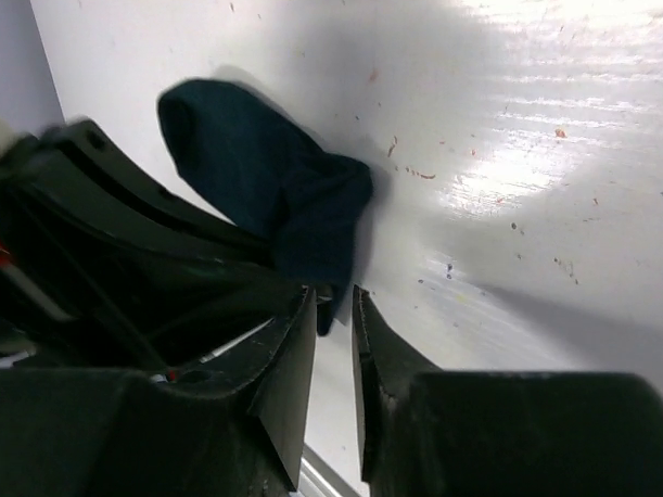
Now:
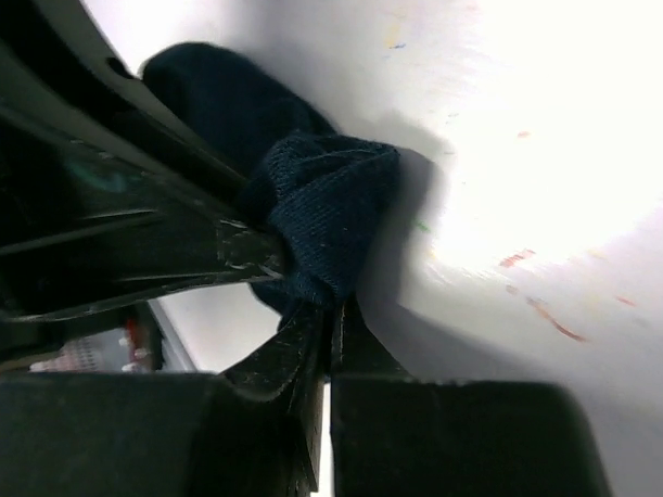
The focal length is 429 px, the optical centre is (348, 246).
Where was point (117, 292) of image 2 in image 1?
moved
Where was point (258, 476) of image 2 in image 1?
on the gripper
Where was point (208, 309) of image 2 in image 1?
hidden
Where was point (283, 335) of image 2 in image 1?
on the gripper
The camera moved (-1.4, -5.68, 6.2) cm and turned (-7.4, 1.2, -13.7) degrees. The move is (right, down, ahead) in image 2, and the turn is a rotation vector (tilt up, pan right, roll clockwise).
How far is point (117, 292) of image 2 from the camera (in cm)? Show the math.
Match in image 1: it moved, so can't triangulate
Estimated depth ≈ 12.8 cm
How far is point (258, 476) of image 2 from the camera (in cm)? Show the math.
Match in image 1: it moves with the camera, so can't triangulate
Estimated depth ≈ 5.1 cm
